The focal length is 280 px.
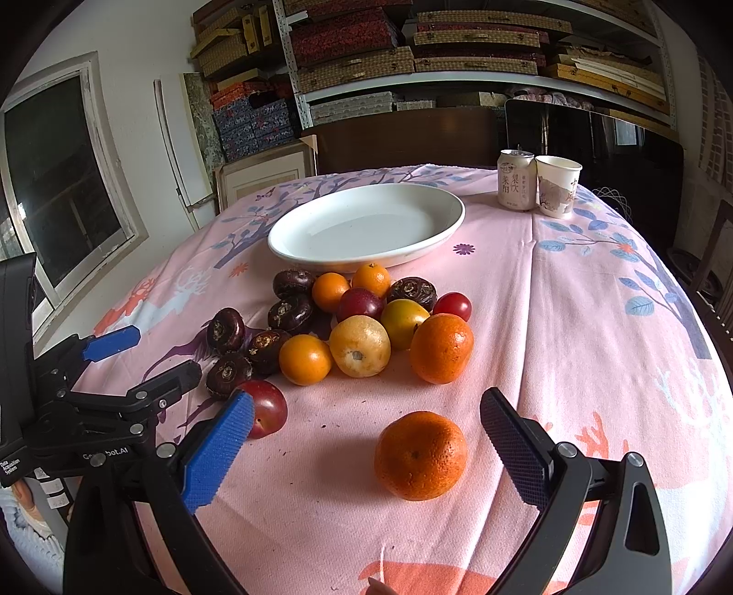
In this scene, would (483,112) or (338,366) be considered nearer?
(338,366)

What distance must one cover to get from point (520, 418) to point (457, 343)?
8.1 cm

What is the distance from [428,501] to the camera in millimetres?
124

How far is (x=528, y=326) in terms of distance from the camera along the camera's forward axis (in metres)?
0.204

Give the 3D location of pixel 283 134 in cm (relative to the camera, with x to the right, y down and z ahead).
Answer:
(-45.1, -95.1, 124.3)

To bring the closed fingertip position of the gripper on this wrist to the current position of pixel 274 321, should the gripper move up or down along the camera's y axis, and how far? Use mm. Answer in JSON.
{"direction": "up", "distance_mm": 28}

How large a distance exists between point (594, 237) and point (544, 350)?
0.226 meters

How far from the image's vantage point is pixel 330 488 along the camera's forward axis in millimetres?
139

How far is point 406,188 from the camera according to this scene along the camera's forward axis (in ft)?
1.402

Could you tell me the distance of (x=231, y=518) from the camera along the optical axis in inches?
4.86

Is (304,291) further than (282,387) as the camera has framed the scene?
Yes

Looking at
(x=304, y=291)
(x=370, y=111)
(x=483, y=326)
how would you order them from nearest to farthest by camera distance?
1. (x=483, y=326)
2. (x=304, y=291)
3. (x=370, y=111)

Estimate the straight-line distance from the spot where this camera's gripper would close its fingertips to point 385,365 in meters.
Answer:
0.065

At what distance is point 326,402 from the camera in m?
0.188

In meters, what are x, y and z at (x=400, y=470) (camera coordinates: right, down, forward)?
(0.015, 0.072, 0.114)

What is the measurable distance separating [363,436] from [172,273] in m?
0.442

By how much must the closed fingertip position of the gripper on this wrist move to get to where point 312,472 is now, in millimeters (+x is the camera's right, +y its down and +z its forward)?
(-35, 60, 20)

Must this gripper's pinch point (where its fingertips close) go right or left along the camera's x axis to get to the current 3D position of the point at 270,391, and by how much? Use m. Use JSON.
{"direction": "left", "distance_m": 0.063}

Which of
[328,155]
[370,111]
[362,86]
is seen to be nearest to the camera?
[362,86]

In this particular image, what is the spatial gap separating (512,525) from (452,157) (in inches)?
49.52

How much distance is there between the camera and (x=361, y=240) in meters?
0.354

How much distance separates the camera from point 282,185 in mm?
688

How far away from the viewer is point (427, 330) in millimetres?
171

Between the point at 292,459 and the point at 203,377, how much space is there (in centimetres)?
12.9

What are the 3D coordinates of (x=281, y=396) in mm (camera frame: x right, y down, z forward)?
(-57, 55, 173)

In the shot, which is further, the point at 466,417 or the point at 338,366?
the point at 338,366

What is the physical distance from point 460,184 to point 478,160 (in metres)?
0.725
